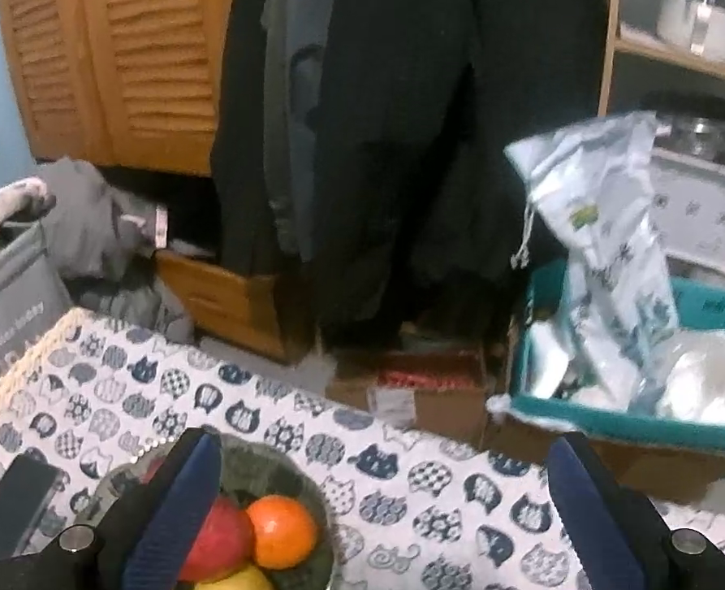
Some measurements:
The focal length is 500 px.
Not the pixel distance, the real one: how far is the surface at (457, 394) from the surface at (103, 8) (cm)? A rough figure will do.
92 centimeters
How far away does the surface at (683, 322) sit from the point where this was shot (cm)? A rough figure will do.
65 centimeters
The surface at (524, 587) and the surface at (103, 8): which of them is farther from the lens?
The surface at (103, 8)
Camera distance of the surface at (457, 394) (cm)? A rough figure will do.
79 centimeters
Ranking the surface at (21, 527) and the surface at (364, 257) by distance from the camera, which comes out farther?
The surface at (364, 257)
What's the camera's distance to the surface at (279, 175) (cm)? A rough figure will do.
65 centimeters
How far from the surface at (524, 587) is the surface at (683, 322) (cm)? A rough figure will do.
51 centimeters
